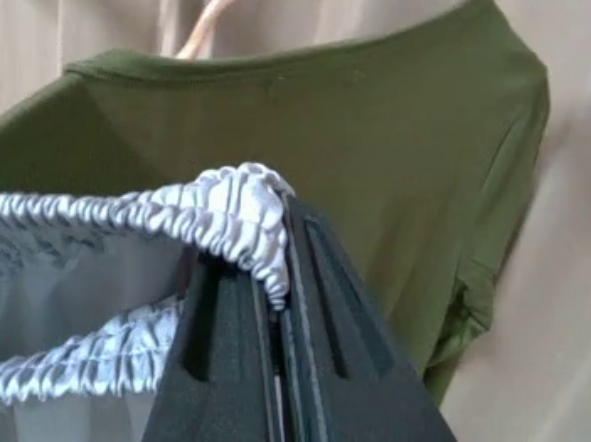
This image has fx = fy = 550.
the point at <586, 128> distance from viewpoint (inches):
18
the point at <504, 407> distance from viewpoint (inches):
23
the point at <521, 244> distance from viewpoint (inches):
20
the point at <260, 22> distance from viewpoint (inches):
20
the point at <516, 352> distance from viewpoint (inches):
22
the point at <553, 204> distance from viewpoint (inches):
19
